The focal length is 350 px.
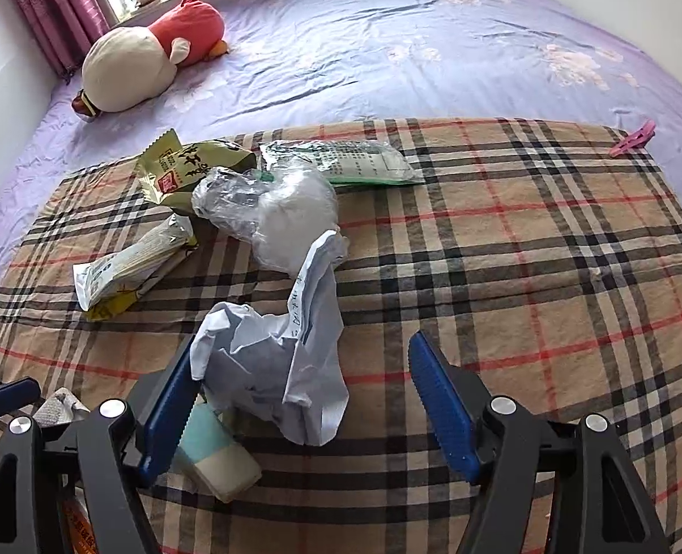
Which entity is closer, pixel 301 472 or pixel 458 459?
pixel 458 459

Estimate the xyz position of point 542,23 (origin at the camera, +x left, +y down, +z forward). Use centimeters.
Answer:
(-68.8, -79.2, 76.4)

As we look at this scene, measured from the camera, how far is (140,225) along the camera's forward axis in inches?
8.51

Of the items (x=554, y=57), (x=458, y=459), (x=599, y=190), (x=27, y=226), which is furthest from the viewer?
(x=554, y=57)

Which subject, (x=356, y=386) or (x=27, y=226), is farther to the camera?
(x=27, y=226)

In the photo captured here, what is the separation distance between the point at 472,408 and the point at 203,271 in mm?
156

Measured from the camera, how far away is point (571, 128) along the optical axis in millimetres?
210

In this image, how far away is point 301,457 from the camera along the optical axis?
0.13 m

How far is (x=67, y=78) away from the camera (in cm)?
98.5

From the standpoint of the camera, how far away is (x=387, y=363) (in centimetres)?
14.4

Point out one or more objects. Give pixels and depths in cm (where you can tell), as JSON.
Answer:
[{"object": "flat green-printed wrapper", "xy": [345, 162], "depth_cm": 19.0}, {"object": "small yellow-and-teal packet", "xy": [215, 459], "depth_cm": 10.7}, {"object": "pink peg", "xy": [631, 139]}, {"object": "crumpled white paper", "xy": [277, 357], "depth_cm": 10.8}]

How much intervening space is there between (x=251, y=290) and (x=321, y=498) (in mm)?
105

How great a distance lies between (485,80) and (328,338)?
0.76m

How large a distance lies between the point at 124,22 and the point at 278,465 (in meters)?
1.80

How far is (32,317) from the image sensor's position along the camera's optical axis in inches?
7.25

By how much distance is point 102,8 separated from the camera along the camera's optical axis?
3.057 feet

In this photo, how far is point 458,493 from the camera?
0.11 meters

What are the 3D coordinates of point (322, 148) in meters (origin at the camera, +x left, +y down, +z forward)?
(0.010, -0.075, 0.194)
